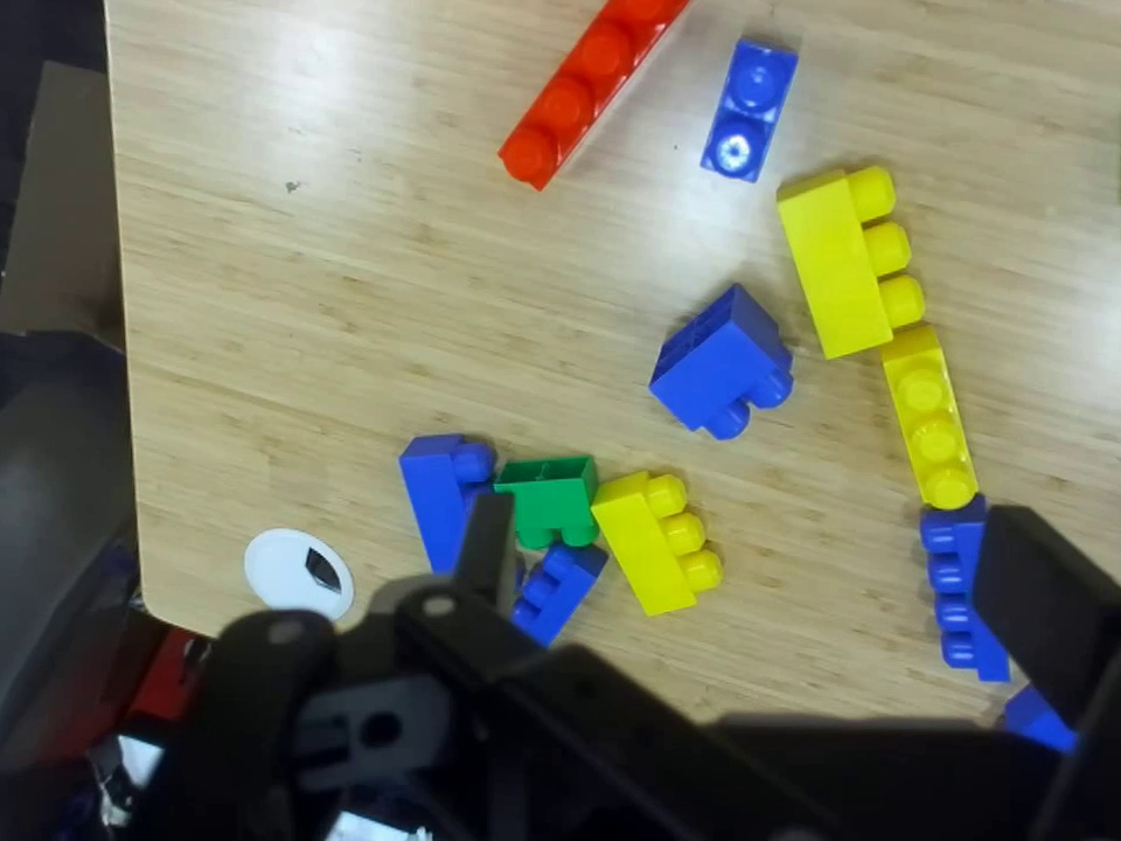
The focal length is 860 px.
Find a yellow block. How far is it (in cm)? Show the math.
Pixel: (846, 255)
Endpoints: (828, 173), (881, 344)
Span in pixels = √((881 - 828)² + (344 - 173)²) = 179 px
Actual span ≈ 9.8 cm
Depth = focal length × actual span / span in pixels = 860 × 9.8 / 179 = 47.1 cm
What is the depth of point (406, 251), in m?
0.55
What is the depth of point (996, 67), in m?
0.43
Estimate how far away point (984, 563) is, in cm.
16.1
